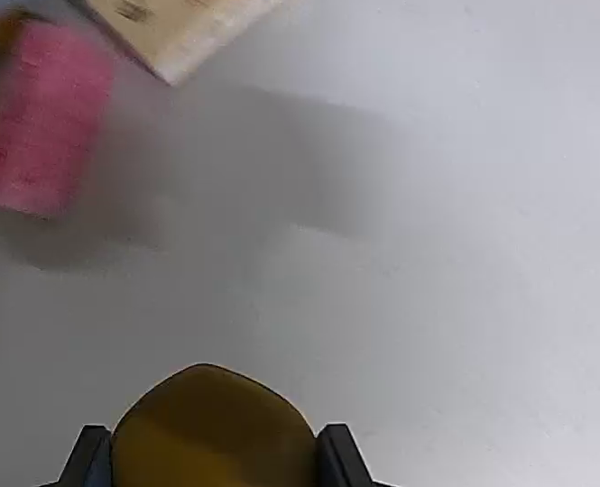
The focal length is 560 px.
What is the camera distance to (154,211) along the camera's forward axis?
219 mm

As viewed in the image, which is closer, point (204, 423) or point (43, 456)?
point (204, 423)

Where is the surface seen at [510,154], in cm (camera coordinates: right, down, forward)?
(8.6, -3.7, 21.4)

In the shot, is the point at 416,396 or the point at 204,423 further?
the point at 416,396

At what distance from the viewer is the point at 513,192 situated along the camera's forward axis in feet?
0.698

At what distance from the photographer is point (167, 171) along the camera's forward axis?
0.219 m

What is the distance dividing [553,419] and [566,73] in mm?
144

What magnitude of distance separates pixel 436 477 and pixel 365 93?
0.509 ft

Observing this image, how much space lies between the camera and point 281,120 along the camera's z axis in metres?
0.219

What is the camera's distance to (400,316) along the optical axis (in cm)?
21.1

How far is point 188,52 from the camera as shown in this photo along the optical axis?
212mm

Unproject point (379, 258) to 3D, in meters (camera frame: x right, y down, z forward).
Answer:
(0.031, 0.005, 0.213)

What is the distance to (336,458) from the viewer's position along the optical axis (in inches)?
3.98

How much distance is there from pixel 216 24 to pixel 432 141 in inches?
3.81

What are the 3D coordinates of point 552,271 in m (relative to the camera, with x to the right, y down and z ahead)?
(0.103, 0.009, 0.210)

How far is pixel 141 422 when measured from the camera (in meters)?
0.106

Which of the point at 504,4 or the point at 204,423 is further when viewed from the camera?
the point at 504,4

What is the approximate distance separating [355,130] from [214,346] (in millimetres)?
102

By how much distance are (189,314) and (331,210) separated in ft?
0.225

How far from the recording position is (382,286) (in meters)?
0.213

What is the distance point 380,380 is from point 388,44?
135 mm
